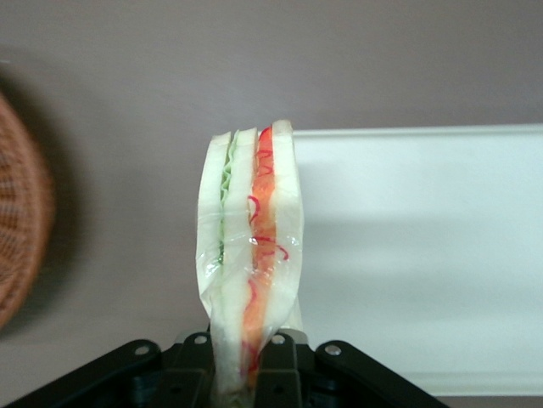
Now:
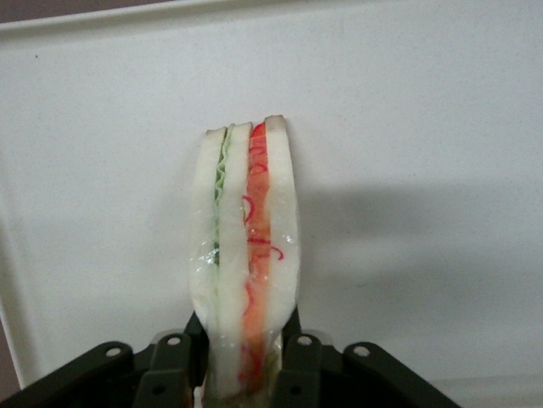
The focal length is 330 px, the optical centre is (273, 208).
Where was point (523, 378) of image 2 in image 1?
out of view
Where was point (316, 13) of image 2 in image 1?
[457, 138]
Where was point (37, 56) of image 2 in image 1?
hidden
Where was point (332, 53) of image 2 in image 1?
[463, 161]
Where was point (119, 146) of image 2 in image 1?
[323, 204]
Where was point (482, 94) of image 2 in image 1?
out of view
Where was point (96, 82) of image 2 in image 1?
[316, 165]
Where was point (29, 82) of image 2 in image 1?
hidden
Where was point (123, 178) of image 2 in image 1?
[322, 225]
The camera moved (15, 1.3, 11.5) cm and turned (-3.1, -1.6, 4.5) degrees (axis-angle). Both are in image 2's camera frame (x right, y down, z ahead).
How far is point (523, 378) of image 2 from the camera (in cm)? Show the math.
Same point in image 1: out of view, so can't triangulate
Depth by eye ≈ 22.0 cm
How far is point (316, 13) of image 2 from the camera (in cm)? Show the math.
Same point in image 1: (457, 138)
Lens distortion: small
Without the rotation = (457, 138) rotated by (3.1, 1.6, -4.5) degrees = (465, 103)
Parallax in x = 465 - 316 = 149 px
Pixels from centre = 465 - 273 = 192 px
Depth = (focal length * move right - pixels from centre * move ahead) / parallax = (330 * 15 - 192 * 11.5) / 149 = (4950 - 2208) / 149 = 2742 / 149 = 18.4 cm
